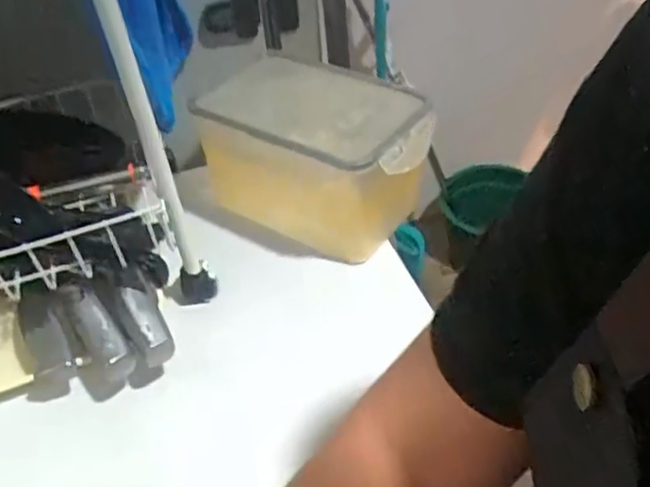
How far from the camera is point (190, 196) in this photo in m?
0.655

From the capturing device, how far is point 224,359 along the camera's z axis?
0.649m

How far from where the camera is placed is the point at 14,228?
19.52 inches

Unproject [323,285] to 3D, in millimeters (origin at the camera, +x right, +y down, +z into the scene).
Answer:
(-1, 40, 618)

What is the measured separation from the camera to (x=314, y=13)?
732 millimetres

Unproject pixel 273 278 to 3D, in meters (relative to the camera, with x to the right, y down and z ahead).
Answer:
(-0.049, 0.033, 0.613)

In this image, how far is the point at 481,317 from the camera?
0.959 ft

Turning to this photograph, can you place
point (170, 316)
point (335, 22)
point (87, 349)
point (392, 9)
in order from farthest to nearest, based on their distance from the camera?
point (392, 9) > point (335, 22) > point (170, 316) > point (87, 349)

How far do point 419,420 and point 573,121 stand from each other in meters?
0.145

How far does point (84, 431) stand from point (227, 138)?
0.304 m

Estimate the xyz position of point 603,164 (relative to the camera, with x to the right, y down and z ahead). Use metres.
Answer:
(0.107, -0.030, 0.249)

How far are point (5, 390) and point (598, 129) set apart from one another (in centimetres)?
44.3

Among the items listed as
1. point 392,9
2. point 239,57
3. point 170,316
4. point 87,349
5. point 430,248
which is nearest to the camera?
point 87,349

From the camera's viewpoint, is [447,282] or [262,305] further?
[447,282]

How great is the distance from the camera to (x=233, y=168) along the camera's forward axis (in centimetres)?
60.2

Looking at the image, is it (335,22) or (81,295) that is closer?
(81,295)

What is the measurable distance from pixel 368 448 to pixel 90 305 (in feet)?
0.965

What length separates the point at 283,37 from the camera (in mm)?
680

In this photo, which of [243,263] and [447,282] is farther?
[447,282]

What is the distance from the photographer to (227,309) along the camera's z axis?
62.6 centimetres

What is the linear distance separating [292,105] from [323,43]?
30.2 cm

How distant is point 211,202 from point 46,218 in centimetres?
17.8

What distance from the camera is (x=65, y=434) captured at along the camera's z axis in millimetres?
598
